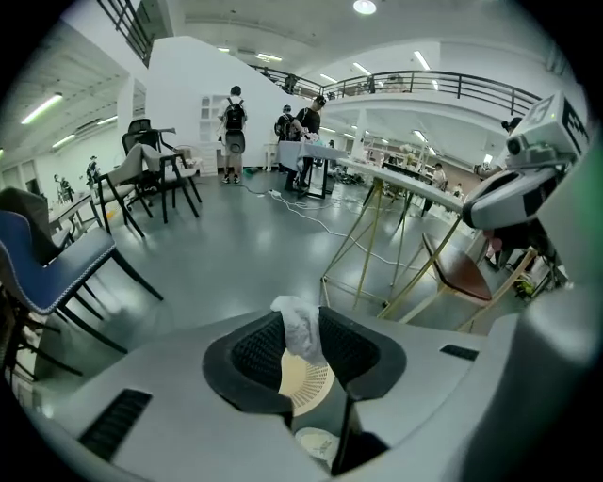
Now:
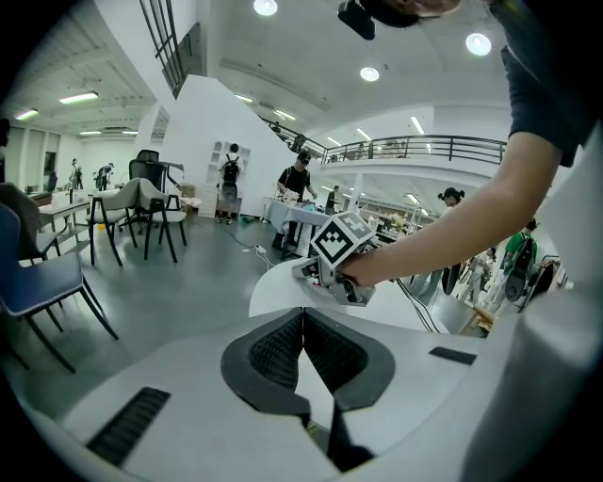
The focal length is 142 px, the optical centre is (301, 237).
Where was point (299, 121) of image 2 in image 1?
[286, 62]
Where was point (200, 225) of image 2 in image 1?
[206, 184]
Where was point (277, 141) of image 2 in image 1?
[269, 84]
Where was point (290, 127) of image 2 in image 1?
[278, 68]
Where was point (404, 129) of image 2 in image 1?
[407, 63]
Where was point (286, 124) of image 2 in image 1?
[273, 66]
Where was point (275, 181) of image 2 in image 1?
[273, 126]
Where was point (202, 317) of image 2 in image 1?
[242, 255]
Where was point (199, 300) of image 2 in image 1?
[234, 242]
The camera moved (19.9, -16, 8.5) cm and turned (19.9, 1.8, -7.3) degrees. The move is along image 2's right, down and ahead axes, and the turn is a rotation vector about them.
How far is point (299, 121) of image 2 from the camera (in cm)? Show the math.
Match in image 1: (286, 62)
Lens distortion: too large to triangulate
Depth ≈ 746.9 cm
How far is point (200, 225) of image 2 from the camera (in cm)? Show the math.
Match in image 1: (206, 184)
Lens distortion: too large to triangulate
Depth ≈ 246.9 cm
